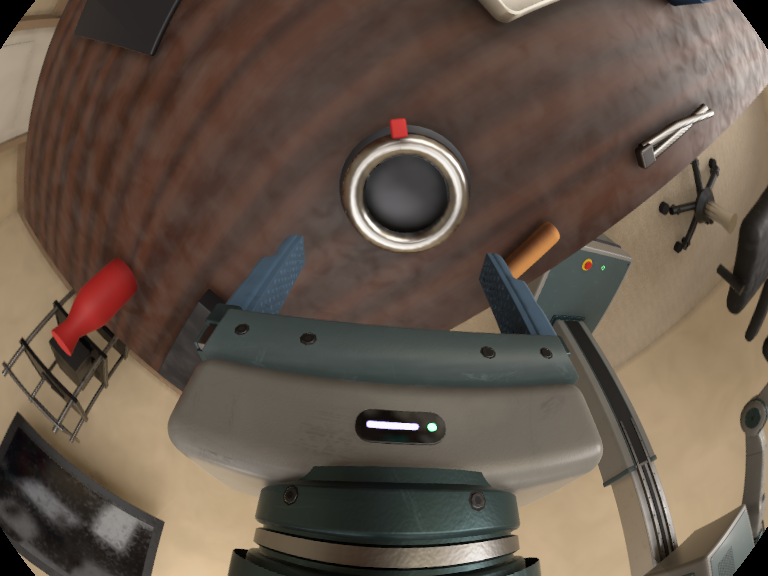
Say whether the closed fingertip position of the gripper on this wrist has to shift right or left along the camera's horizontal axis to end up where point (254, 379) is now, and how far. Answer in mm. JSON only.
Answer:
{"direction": "left", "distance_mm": 37}

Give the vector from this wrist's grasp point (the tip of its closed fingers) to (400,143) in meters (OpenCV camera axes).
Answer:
(0.005, -0.083, 0.011)

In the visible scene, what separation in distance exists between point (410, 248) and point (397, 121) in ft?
0.334

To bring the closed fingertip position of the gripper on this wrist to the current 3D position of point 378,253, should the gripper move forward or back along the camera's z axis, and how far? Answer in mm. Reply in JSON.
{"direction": "forward", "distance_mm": 106}

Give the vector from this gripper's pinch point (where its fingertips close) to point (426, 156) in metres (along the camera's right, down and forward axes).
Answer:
(0.024, -0.076, 0.017)

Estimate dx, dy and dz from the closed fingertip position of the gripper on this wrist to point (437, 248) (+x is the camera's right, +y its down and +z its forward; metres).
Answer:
(0.046, -0.020, 0.100)

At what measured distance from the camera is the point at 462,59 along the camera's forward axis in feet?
0.524

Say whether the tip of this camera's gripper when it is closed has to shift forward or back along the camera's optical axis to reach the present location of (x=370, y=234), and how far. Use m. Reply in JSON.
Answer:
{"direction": "forward", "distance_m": 0.053}

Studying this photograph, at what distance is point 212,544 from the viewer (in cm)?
113.7

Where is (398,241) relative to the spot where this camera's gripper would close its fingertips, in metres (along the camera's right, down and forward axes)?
(0.005, -0.019, 0.057)

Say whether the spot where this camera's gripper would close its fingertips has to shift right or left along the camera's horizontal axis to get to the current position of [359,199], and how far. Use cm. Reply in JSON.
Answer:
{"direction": "left", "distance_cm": 2.5}

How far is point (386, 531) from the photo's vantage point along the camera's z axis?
0.094 ft

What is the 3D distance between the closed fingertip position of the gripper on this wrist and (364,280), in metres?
0.128

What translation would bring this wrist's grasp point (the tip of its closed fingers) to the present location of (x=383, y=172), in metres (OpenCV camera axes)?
(-0.007, -0.074, 0.043)

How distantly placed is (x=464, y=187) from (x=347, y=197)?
3.52 inches

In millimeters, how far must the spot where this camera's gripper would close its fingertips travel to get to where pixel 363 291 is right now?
138

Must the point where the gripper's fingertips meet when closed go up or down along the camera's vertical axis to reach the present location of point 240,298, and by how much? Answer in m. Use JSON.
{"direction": "down", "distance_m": 0.023}

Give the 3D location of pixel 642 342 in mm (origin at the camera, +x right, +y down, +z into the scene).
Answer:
(1998, 421, 1400)

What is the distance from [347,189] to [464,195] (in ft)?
0.292

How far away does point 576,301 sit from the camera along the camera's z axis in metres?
0.881
